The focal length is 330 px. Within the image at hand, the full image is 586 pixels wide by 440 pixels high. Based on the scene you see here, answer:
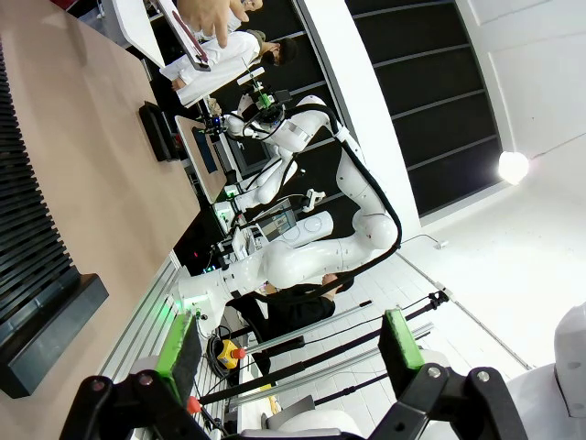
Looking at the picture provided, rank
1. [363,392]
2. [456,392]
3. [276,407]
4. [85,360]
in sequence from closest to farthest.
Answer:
[456,392], [85,360], [276,407], [363,392]

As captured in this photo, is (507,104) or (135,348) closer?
(135,348)

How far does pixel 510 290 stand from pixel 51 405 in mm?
4082

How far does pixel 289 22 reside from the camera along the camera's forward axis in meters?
4.496

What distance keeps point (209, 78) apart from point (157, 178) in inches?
66.94

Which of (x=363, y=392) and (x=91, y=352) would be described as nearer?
(x=91, y=352)

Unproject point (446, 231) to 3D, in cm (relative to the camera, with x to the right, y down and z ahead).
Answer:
(256.9, 10.6, 516.0)

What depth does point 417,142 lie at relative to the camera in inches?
211.48

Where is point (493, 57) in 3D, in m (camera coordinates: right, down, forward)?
(3.498, -2.929, 4.532)

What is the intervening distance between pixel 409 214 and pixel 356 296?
1829 millimetres

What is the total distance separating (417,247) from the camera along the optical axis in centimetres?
508.4

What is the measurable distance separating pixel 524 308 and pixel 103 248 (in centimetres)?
373.4

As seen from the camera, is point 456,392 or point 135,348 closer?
point 456,392

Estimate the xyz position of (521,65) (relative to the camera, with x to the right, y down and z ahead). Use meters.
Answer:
(3.653, -2.547, 3.966)

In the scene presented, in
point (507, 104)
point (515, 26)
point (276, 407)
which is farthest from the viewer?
point (507, 104)

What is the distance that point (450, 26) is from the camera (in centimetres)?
476.7

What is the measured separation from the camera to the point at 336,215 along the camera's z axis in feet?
18.442

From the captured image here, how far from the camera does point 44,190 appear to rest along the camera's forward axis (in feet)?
1.087

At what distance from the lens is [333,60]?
4.602 meters

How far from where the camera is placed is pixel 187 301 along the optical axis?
983 mm

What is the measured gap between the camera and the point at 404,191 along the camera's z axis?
5316mm

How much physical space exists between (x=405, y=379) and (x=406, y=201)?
18.424 feet

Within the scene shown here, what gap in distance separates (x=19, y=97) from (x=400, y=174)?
5.411 metres
